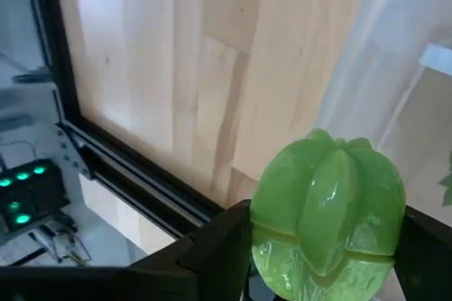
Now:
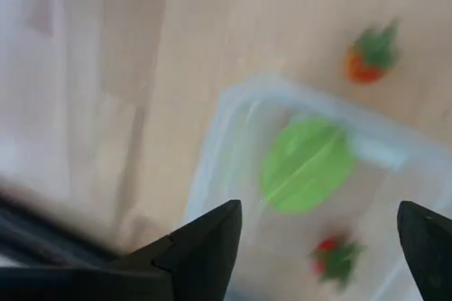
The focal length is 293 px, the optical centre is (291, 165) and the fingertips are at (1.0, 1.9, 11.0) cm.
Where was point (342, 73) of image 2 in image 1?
out of view
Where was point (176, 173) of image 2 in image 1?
[274, 126]
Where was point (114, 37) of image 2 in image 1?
out of view
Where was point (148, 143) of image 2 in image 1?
[247, 92]
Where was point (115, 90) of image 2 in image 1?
[217, 33]
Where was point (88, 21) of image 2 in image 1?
out of view
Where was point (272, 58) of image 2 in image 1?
out of view
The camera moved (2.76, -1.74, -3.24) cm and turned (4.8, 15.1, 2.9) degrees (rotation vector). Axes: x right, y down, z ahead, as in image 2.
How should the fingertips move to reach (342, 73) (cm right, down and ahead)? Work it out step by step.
Same point in image 1: out of view, so can't triangulate
Depth by eye ≈ 19.6 cm
Right of the camera = (x - centre x) * depth / focal length = (342 - 291) * 19.6 / 293 = 3.4 cm
Down from the camera = (y - centre y) * depth / focal length = (73 - 165) * 19.6 / 293 = -6.2 cm
Offset = (right, down, depth) - fingertips = (3.4, -6.2, 19.6) - (1.0, 1.9, 11.0) = (2.4, -8.1, 8.6) cm
Between the fingers? no
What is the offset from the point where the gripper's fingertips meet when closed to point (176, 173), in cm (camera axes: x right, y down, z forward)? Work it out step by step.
Same point in image 1: (274, 126)
Lens distortion: small
Corrected for the turn = (274, 126) rotated by (-4.8, -15.1, -2.9) degrees = (192, 152)
Disparity in y = 152 - 173 = -21 px
Pixels from centre = 152 - 165 = -13 px
Depth = (focal length * move down - pixels from centre * move ahead) / disparity = (293 * (-1.74) - (-13) * (-3.24)) / (-21) = (-509.82 - 42.12) / (-21) = -551.94 / (-21) = 26.3 cm
Right of the camera = (x - centre x) * depth / focal length = (176 - 291) * 26.3 / 293 = -10.3 cm
Down from the camera = (y - centre y) * depth / focal length = (173 - 165) * 26.3 / 293 = 0.7 cm
Offset = (right, down, depth) - fingertips = (-10.3, 0.7, 26.3) - (1.0, 1.9, 11.0) = (-11.3, -1.2, 15.3) cm
Between the fingers? no
